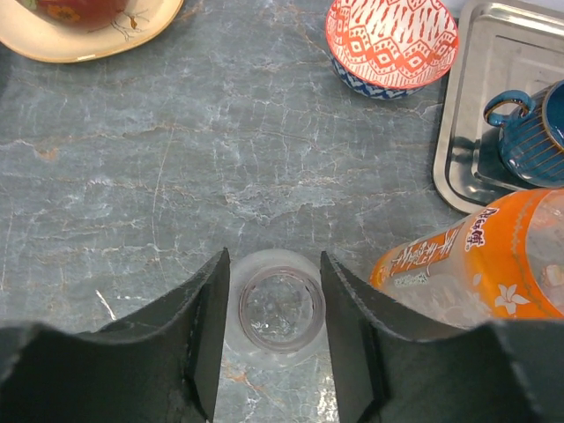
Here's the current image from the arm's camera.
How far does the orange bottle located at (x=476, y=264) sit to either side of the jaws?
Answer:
8.3 centimeters to the right.
